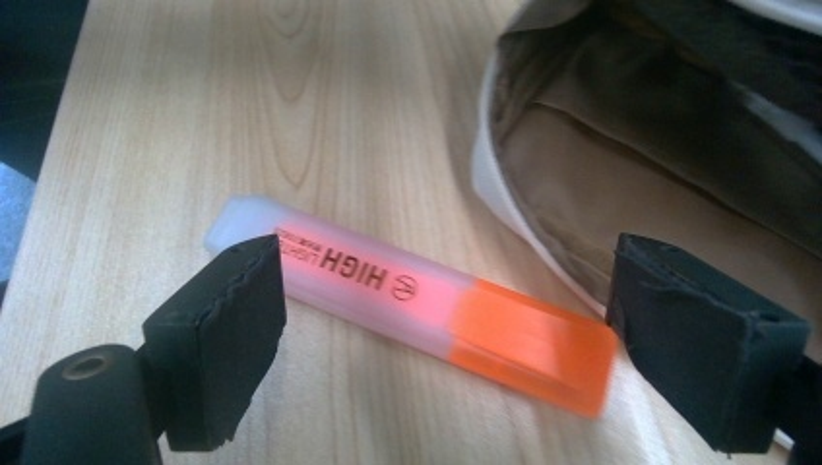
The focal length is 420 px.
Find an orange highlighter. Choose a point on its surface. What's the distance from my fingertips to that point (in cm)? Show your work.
Where the fingertips would meet: at (443, 256), depth ≈ 11.2 cm
Orange highlighter: at (530, 343), depth ≈ 10.8 cm
Ahead = object depth - fingertip depth = 10.8 - 11.2 = -0.4 cm
Right of the fingertips ≈ 2.2 cm
Down from the fingertips ≈ 2.2 cm
Total distance = √(ahead² + right² + down²) = √((-0.4)² + 2.2² + 2.2²) = 3.1 cm
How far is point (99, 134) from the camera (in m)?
0.165
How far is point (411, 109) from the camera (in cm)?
16.0
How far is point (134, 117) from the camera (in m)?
0.168
